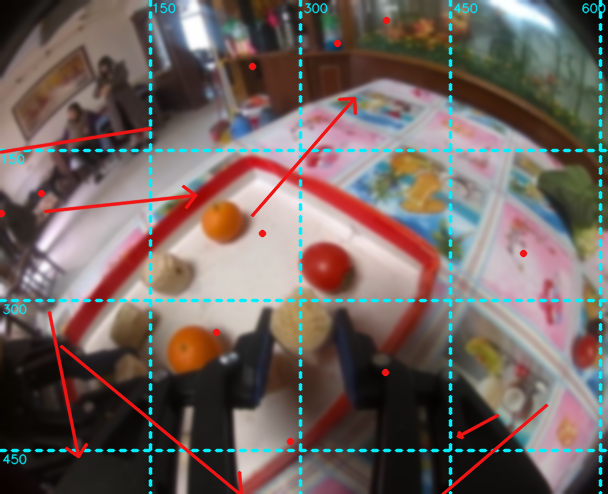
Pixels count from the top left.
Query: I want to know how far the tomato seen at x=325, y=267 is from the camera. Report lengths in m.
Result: It's about 0.137 meters away.
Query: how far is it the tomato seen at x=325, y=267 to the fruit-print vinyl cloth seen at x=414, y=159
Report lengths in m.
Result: approx 0.186 meters
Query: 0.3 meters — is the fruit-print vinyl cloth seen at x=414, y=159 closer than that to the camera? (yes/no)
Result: Yes
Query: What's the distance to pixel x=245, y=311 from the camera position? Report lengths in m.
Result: It's roughly 0.156 meters from the lens.
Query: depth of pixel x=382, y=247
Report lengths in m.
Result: That's 0.166 meters.
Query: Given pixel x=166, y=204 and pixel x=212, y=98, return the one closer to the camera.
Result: Pixel x=166, y=204 is closer.
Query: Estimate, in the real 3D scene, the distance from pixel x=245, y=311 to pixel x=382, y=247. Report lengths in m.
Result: Straight line: 0.109 meters.
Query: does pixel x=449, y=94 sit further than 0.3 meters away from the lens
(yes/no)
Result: Yes
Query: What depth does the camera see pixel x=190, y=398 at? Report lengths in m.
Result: 0.063 meters or so.
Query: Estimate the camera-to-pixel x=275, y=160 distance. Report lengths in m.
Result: Maybe 0.251 meters.
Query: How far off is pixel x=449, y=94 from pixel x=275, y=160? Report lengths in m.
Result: 1.025 meters
